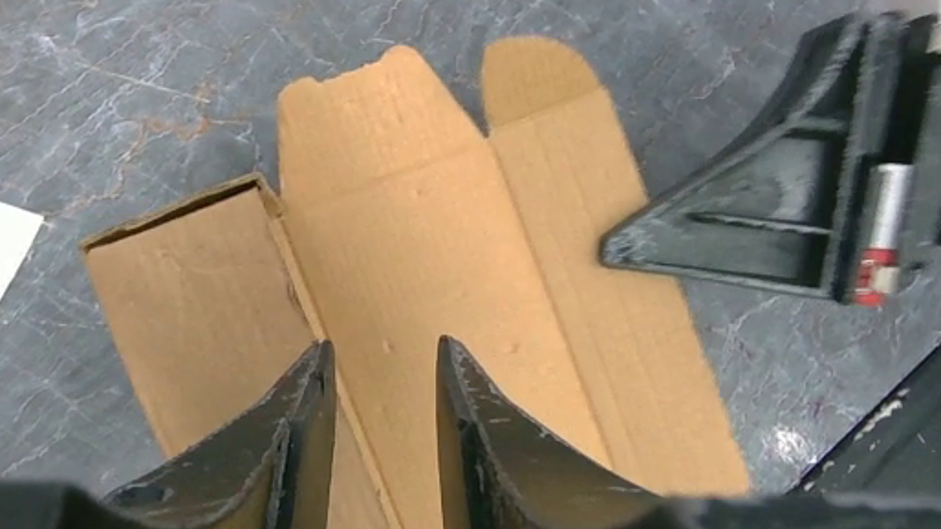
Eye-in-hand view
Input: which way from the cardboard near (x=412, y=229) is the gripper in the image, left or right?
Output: left
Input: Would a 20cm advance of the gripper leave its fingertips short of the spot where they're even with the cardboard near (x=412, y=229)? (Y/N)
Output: N
